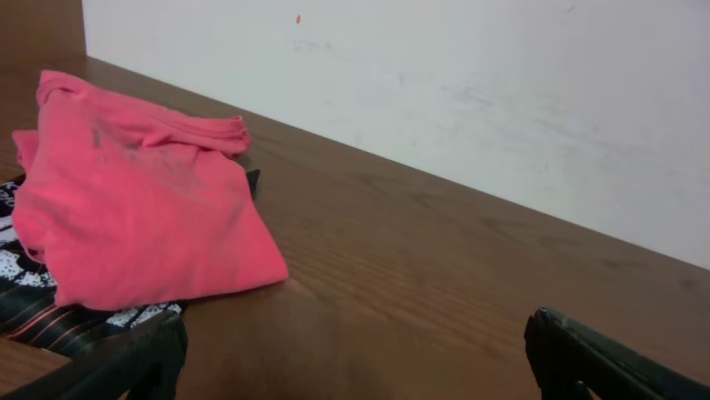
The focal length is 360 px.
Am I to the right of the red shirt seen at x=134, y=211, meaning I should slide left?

yes

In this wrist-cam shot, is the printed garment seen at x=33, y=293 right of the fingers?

no

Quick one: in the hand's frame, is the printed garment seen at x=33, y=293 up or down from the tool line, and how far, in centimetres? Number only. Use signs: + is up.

-7.4

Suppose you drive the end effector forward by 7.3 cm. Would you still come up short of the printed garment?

yes

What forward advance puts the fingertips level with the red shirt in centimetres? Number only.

14.2

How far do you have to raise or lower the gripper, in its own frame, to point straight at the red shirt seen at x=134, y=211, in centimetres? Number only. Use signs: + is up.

-4.0

